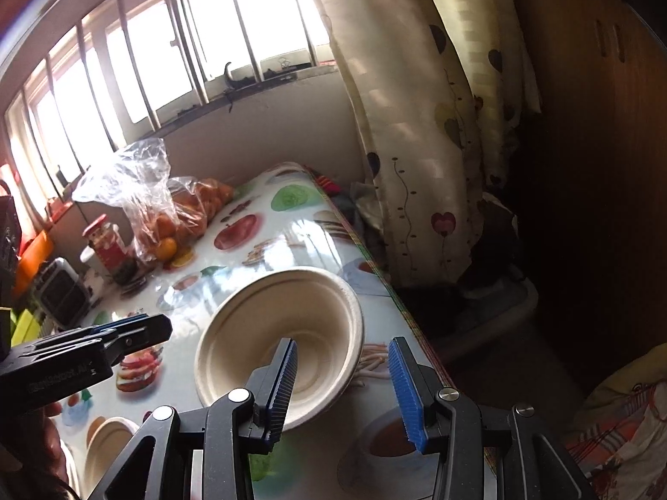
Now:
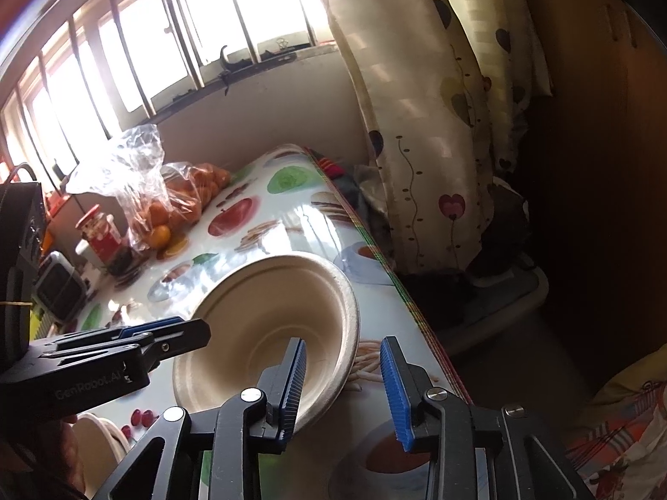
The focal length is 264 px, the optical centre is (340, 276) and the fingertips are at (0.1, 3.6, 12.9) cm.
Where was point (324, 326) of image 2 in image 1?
[331, 331]
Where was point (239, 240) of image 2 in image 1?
[246, 254]
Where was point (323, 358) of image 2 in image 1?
[329, 360]
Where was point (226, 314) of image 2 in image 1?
[241, 322]
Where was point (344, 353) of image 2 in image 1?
[351, 354]
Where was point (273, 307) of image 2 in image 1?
[283, 316]
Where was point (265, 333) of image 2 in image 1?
[276, 339]
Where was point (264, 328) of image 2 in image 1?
[275, 334]
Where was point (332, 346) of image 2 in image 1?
[338, 349]
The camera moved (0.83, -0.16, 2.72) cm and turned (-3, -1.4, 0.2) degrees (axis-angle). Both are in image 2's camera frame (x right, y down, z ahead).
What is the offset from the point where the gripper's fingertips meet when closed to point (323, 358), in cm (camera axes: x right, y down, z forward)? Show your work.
In image 1: (329, 360)
Lens distortion: small
Without the rotation = (329, 360) rotated by (3, 1.4, -0.2) degrees = (336, 345)
Disparity in x = 336 − 323 = 13 px
Pixels from centre = 336 − 340 = -4 px
Depth = (focal length × move right − pixels from centre × move ahead) ÷ disparity = (264 × 0.83 − (-4) × 2.72) ÷ 13 = (219.12 − (-10.88)) ÷ 13 = 230 ÷ 13 = 17.7 cm
Right of the camera ≈ -1.2 cm
Down from the camera ≈ 5.7 cm
From the fingertips = (right, down, depth) − fingertips = (-1.2, 5.7, 17.7) − (0.1, 3.6, 12.9) = (-1.3, 2.1, 4.8) cm
Would closing now pinch that exact spot? no
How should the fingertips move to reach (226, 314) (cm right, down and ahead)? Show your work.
In image 1: (241, 322)
Lens distortion: too large to triangulate
Estimated depth ≈ 18.4 cm
Right of the camera ≈ -8.6 cm
Down from the camera ≈ 2.8 cm
From the fingertips = (right, down, depth) − fingertips = (-8.6, 2.8, 18.4) − (0.1, 3.6, 12.9) = (-8.7, -0.8, 5.5) cm
Would closing now pinch that exact spot? no
